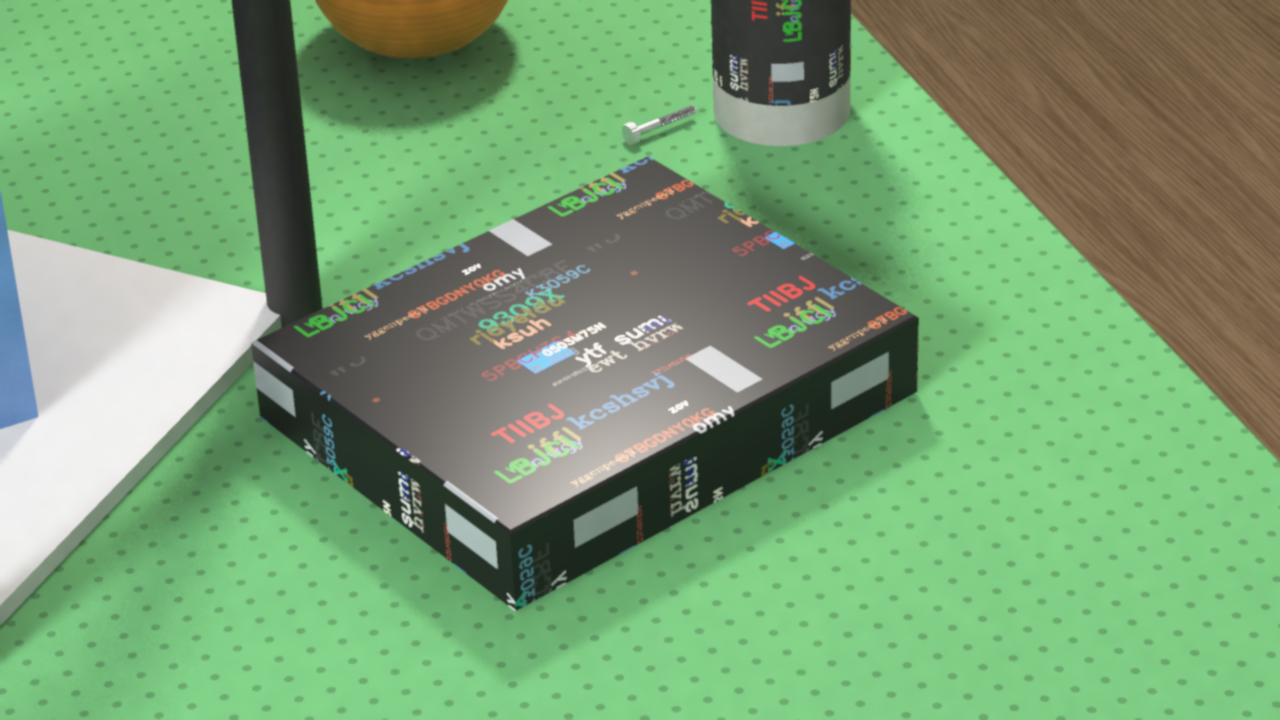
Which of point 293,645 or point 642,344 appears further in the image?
point 642,344

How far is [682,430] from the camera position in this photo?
909 millimetres

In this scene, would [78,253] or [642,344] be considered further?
[78,253]

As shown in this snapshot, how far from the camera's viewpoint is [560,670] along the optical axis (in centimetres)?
87.1

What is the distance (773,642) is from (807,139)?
25.0 cm

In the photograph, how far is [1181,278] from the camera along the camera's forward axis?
2.109 metres

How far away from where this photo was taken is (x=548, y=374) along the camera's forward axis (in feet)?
3.060

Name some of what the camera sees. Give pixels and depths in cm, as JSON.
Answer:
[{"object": "box", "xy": [584, 376], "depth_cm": 93.1}]

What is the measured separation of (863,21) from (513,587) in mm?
1545

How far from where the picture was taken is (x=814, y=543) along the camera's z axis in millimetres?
911

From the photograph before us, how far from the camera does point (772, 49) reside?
106.0cm

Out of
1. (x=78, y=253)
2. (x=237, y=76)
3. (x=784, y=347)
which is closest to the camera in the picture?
(x=784, y=347)

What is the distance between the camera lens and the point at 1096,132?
7.399 feet

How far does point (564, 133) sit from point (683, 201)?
0.099 meters

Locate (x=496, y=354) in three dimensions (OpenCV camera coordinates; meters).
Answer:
(-0.040, -0.002, 0.941)

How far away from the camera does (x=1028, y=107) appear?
228.5cm

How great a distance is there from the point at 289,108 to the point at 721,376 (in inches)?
5.83

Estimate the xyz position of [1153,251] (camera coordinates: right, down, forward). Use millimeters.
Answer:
(327, -69, 2135)
